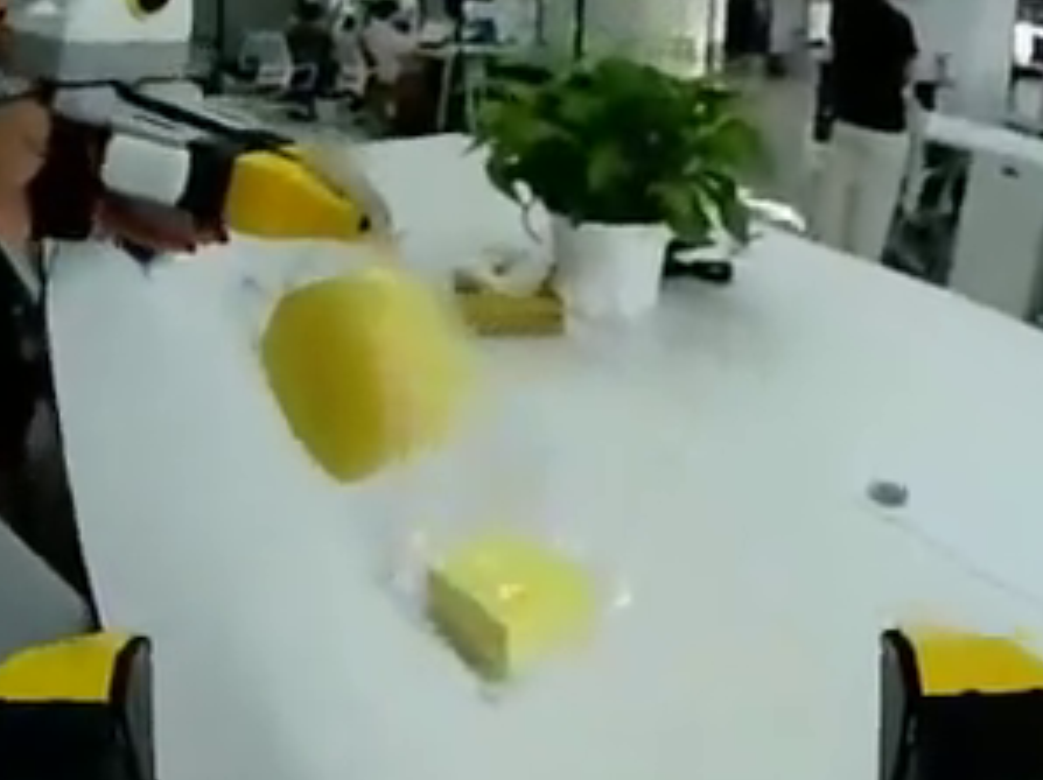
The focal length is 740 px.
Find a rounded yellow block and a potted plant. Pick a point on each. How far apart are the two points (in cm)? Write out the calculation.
Rounded yellow block: pixel (365, 369), depth ≈ 25.6 cm
Potted plant: pixel (617, 159), depth ≈ 78.8 cm
Gap across the image ≈ 25.2 cm
Depth gap = 78.8 − 25.6 = 53.2 cm
Distance = √(gap across the image² + depth gap²) = √(25.2² + 53.2²) = 58.9 cm
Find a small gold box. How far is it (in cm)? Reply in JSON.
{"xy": [512, 306], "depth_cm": 86.6}
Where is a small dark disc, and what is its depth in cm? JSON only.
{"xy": [887, 494], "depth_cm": 59.2}
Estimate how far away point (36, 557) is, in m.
0.421
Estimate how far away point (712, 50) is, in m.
5.574
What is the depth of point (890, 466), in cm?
63.1
